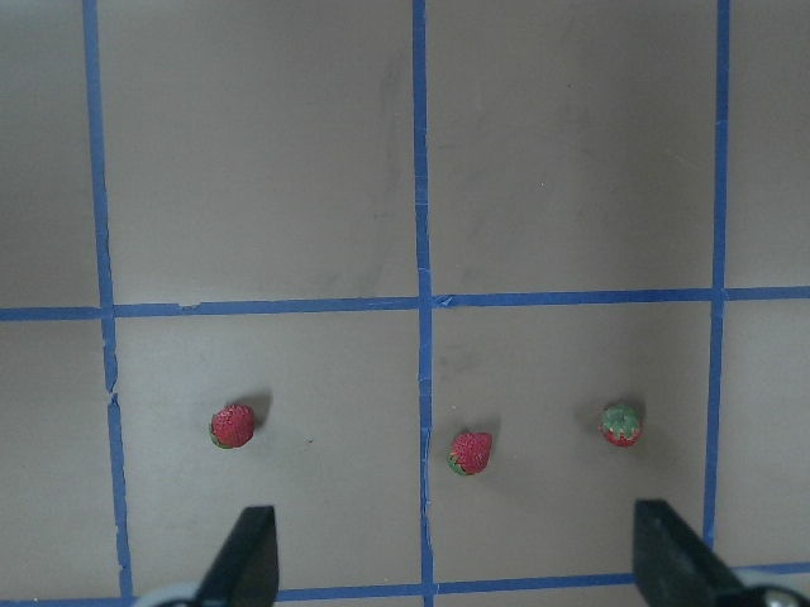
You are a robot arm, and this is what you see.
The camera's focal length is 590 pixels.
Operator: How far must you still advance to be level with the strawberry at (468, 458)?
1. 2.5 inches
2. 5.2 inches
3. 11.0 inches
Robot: 3
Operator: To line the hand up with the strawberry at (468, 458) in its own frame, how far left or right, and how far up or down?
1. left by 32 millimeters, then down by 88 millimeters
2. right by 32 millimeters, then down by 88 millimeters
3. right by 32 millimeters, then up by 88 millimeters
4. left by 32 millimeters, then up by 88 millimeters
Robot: 2
